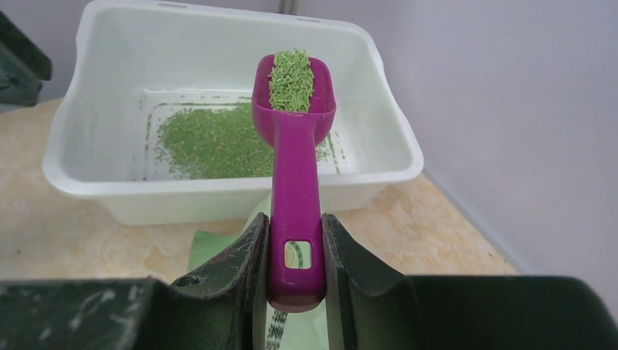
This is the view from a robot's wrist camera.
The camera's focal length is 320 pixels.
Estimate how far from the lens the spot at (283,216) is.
around 13.4 centimetres
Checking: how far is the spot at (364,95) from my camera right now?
around 53.0 centimetres
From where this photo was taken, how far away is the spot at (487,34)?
around 43.7 centimetres
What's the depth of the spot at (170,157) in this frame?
around 48.8 centimetres
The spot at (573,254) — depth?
around 47.4 centimetres
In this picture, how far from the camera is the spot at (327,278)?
around 11.2 centimetres
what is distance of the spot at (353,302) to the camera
around 6.0 centimetres
